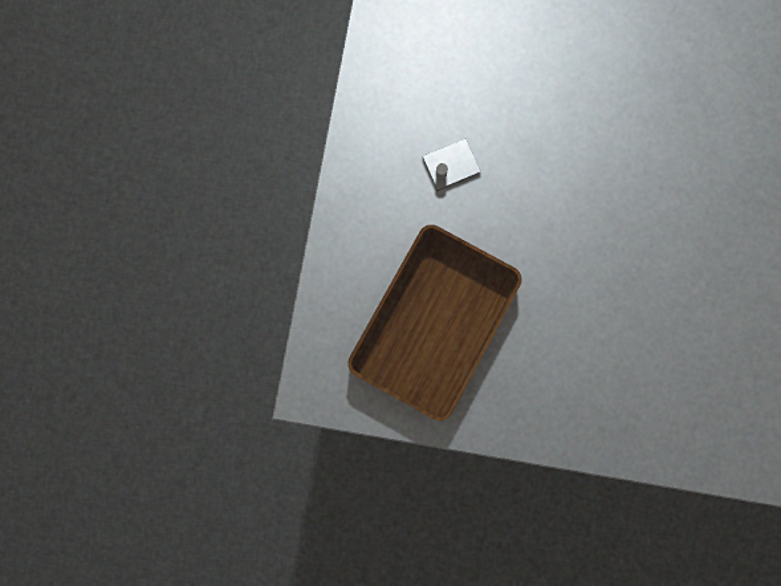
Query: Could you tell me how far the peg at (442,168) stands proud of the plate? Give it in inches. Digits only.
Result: 1
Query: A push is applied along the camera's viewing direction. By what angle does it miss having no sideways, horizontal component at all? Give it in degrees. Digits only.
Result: 7
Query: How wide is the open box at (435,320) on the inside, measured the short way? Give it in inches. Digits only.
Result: 5
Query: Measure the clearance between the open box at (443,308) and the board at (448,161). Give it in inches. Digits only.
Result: 2
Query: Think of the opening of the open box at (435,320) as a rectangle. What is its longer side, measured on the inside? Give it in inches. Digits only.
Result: 8
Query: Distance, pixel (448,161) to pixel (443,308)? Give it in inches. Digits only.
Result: 7
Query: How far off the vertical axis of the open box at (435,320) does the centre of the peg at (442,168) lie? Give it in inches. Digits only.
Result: 7
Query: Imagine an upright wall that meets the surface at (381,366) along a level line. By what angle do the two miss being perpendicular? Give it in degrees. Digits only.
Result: 0
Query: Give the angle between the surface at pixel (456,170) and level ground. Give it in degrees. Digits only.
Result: 0
